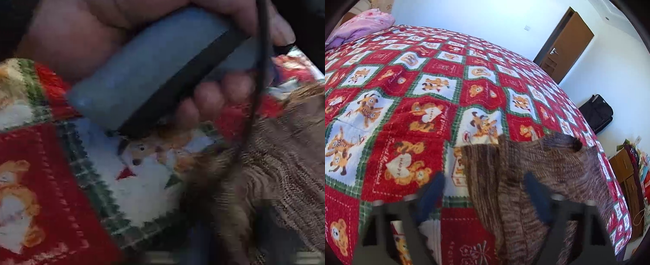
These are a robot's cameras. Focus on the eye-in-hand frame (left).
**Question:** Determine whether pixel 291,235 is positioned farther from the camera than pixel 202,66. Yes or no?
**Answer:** no

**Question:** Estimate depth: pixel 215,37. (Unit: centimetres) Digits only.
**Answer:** 11.4

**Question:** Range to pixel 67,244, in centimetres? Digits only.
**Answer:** 9.9

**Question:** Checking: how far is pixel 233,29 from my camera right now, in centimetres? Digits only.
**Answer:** 11.6

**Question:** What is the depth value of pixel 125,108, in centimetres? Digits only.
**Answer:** 11.0

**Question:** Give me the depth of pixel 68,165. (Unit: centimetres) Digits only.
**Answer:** 12.5

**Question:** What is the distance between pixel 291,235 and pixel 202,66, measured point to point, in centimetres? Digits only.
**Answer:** 8.2

